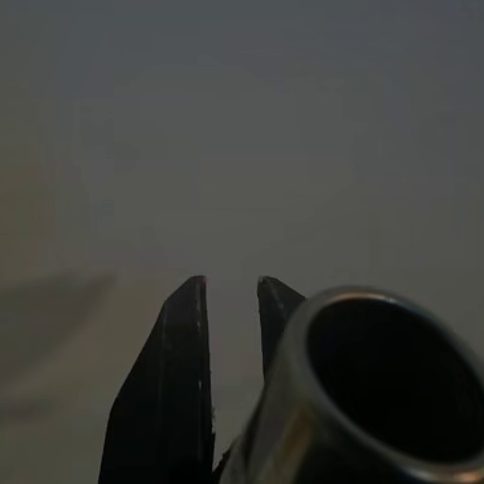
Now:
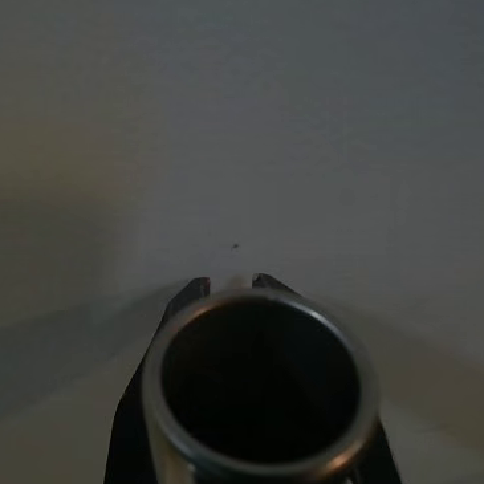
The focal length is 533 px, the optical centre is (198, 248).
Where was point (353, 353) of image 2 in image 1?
on the gripper
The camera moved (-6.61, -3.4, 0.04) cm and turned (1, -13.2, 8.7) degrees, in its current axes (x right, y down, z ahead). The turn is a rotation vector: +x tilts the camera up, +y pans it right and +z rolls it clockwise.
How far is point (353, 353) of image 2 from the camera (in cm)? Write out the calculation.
Same point in image 1: it moves with the camera, so can't triangulate
Estimated depth: about 6.7 cm
